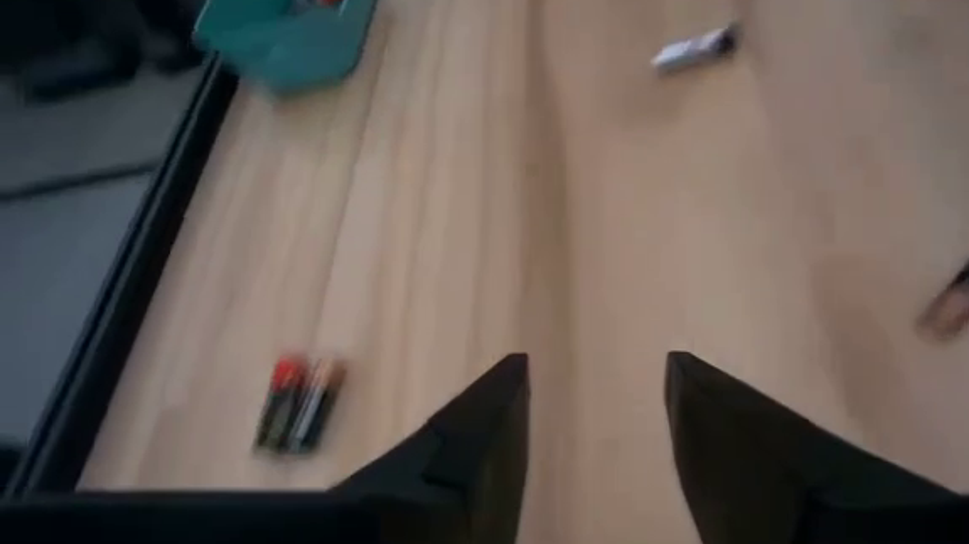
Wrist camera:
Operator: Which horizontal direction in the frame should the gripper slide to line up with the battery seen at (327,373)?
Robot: left
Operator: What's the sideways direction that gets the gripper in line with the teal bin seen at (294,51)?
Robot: left
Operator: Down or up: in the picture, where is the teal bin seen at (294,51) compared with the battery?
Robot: up
